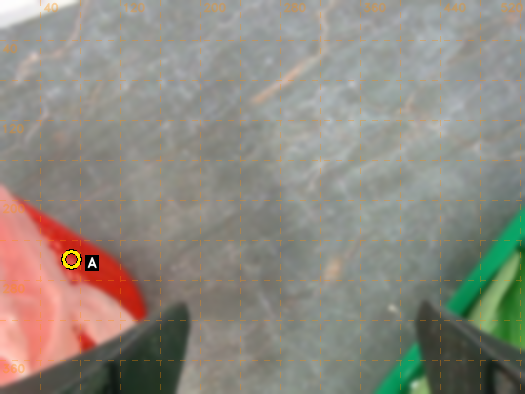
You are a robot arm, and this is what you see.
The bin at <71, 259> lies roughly 7.0 inches from the fingertips.
